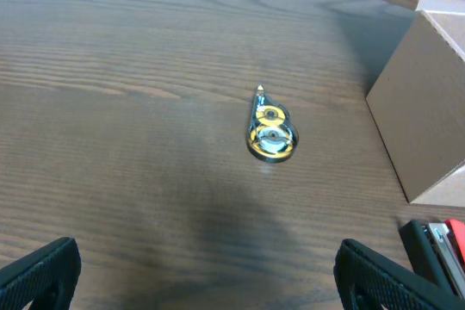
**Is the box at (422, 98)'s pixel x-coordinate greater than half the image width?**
yes

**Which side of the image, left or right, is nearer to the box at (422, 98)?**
right

